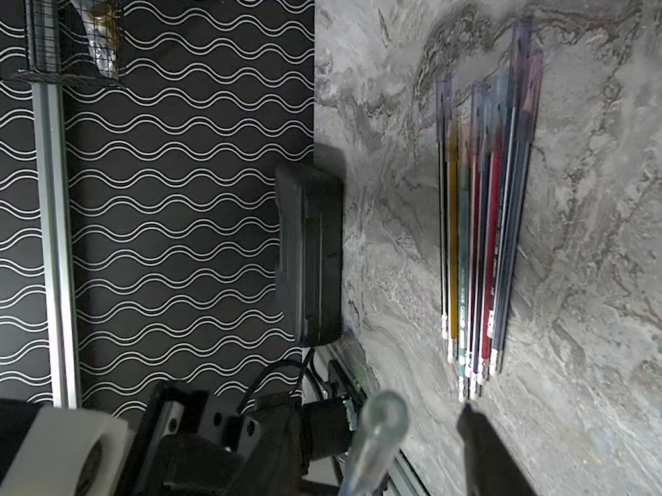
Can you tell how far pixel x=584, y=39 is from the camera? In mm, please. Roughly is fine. 201mm
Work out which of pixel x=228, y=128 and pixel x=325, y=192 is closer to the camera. Pixel x=325, y=192
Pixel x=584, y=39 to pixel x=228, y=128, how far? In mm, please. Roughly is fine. 638mm
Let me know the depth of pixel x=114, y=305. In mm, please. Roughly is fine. 768mm
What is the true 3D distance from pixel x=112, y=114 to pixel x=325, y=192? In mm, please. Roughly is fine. 372mm
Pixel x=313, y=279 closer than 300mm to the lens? No
